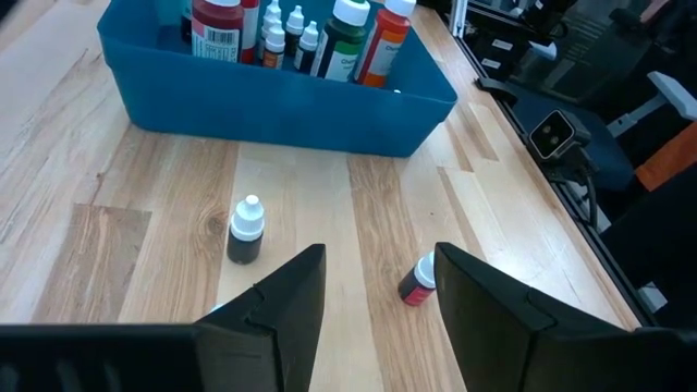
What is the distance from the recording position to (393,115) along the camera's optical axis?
28.0 centimetres

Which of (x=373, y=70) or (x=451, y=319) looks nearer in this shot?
(x=451, y=319)

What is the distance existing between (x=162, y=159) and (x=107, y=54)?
0.070 metres

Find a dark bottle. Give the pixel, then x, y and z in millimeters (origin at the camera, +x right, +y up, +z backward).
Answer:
(245,230), at (-57, -16, -190)

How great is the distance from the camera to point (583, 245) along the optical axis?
1.091 feet

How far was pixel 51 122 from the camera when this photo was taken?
23.5cm

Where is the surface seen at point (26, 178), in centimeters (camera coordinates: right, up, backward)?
(-18.9, 1.3, -20.4)

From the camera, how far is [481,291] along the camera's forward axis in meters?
0.074

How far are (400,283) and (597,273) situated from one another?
201 millimetres

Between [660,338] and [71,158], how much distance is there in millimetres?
283

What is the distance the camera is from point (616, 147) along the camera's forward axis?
4.617 feet

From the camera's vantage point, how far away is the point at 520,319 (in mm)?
61

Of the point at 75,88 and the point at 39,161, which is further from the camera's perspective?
the point at 75,88

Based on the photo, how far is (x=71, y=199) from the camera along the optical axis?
0.204 meters

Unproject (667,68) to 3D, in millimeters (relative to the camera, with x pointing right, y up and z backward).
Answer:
(1238, 517, -1368)

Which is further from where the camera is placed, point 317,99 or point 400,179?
point 400,179

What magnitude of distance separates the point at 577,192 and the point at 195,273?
0.388 metres

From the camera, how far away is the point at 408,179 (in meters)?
0.315
